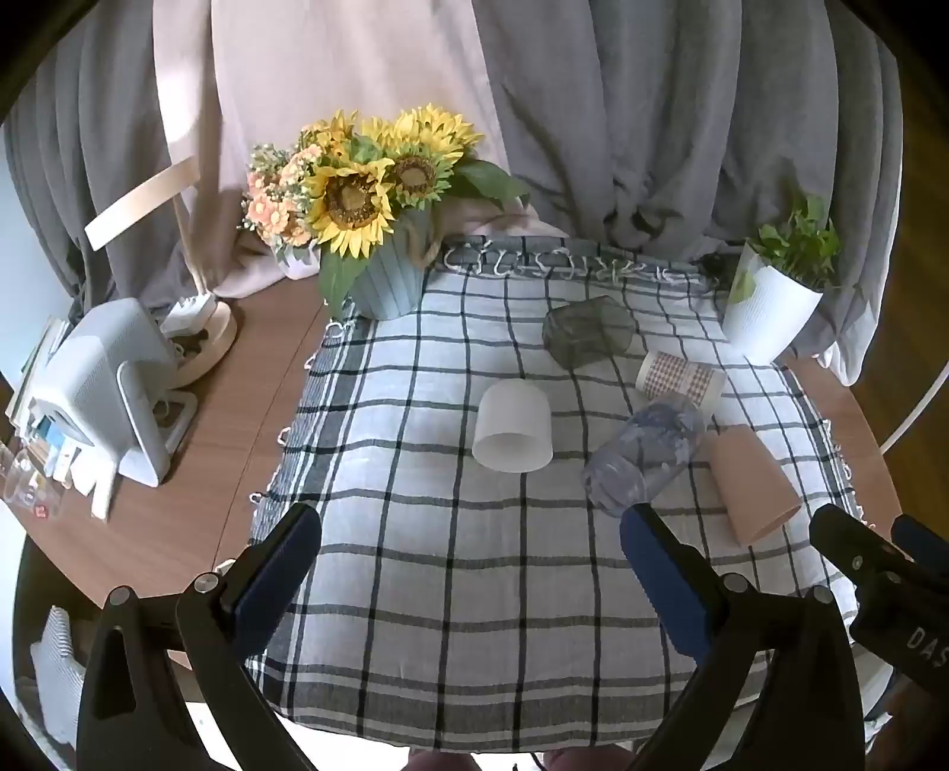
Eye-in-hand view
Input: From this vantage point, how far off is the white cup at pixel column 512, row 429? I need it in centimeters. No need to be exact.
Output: 28
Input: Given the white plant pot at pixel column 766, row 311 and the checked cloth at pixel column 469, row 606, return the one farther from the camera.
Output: white plant pot
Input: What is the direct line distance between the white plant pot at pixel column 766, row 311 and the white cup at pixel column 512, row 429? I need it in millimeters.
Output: 404
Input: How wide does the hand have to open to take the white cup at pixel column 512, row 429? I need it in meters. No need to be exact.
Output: 0.06
